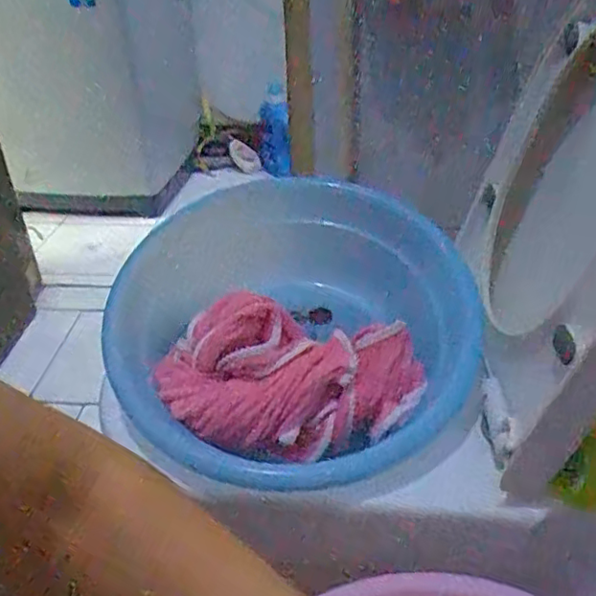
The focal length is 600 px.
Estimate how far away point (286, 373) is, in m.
0.549
